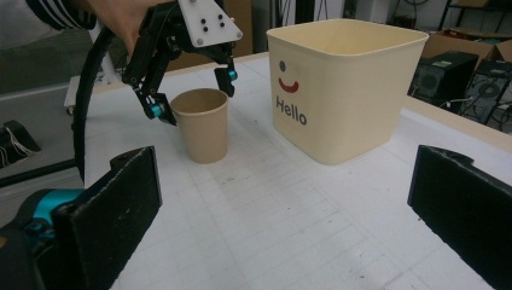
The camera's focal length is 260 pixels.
[request] is the cup at <205, 123> over 0.028m wide
Yes or no?
[reply] Yes.
[request] Say the depth of the cup at <205, 123>.
[reply] 0.314m.
[request] How far is the bin at <344, 85> from me, looking through this camera?
[reply] 0.275m.
[request] Give an estimate of the overall length of the cup at <205, 123>.
[reply] 0.101m.
[request] What is the true 3D distance from the cup at <205, 123> to the bin at <344, 85>?
[reply] 0.162m.
